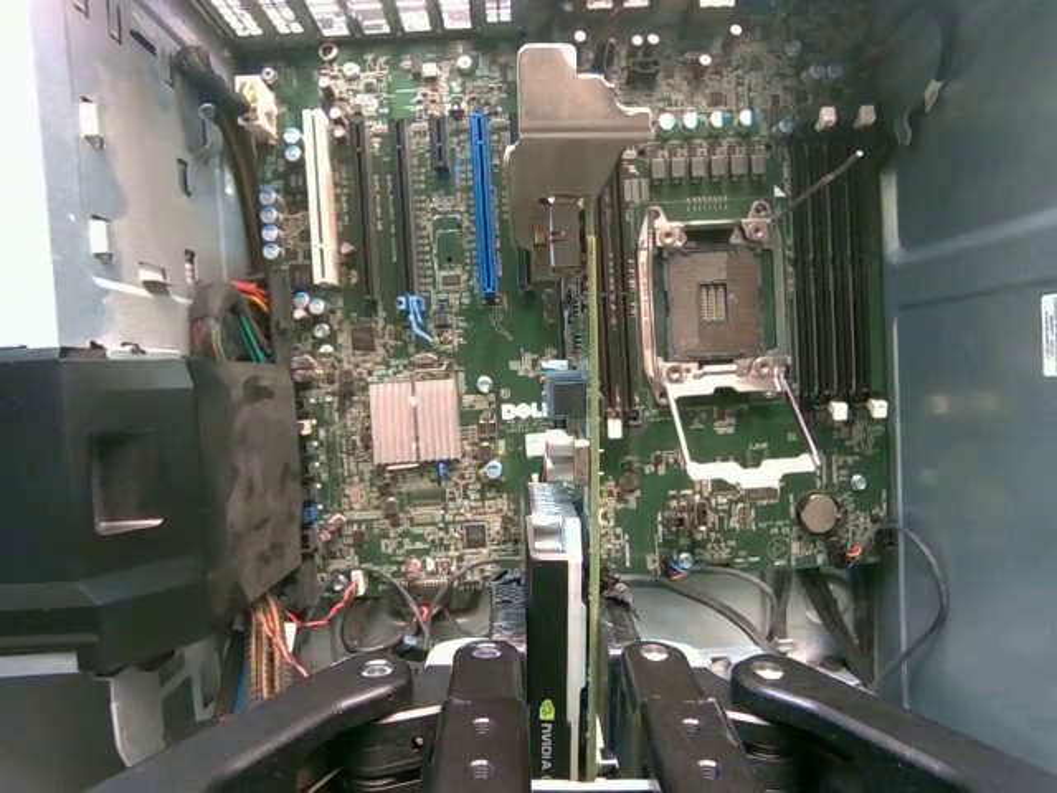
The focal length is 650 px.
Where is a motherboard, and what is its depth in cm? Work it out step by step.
Pixel: (441, 331)
Edges: (290, 307), (881, 280)
Span in the image = √((881 − 290)² + (307 − 280)²) = 592 px
Real span ≈ 30.6 cm
Depth = focal length × real span ÷ span in the image = 650 × 30.6 ÷ 592 = 33.6 cm
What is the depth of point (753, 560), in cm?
34.6
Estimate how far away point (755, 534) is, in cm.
34.5
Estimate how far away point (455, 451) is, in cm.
33.5
